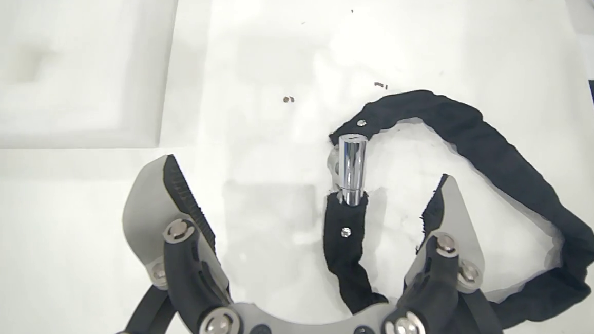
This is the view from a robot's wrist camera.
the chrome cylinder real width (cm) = 1.7
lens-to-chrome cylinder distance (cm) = 15.8
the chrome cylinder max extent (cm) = 4.8
